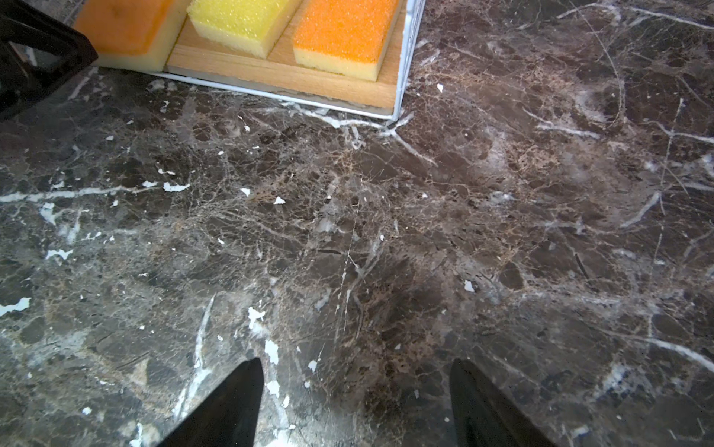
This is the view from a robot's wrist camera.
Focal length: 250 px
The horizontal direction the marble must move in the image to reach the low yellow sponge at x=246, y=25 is left.
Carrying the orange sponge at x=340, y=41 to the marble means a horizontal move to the right in the frame.
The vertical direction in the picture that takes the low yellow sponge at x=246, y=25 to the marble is down.
